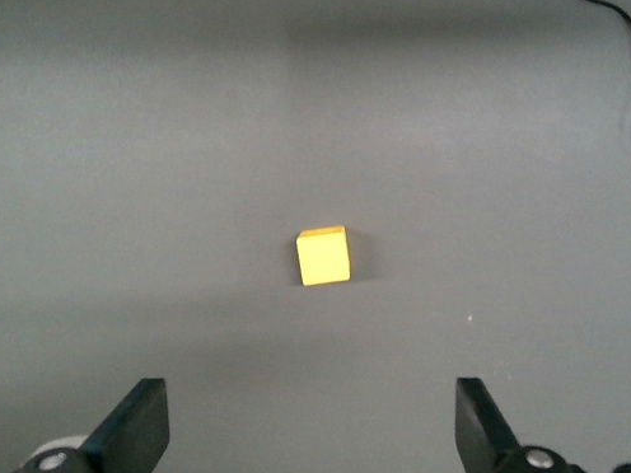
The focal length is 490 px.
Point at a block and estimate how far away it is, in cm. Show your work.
Location: (321, 246)
Edge pixels: (320, 229), (327, 282)
Span in the image = √((327 - 320)² + (282 - 229)²) = 53 px
Physical span ≈ 5.6 cm
Depth = focal length × physical span / span in the image = 490 × 5.6 / 53 = 51.8 cm
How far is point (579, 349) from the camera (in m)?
0.57
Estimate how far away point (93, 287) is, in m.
0.58
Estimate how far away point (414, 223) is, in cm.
55.6
